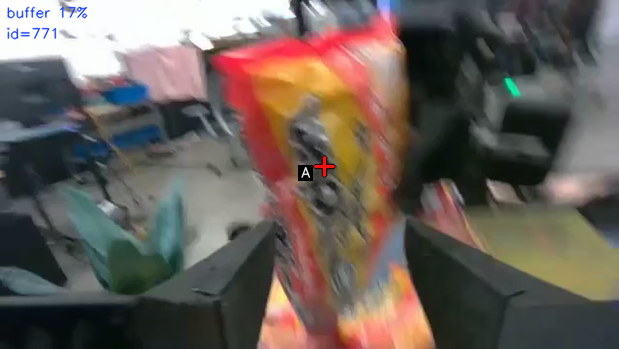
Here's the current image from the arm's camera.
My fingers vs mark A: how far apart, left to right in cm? Left: 0.5cm.
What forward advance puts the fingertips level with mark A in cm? 2.1cm.
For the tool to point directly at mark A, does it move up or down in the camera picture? Up.
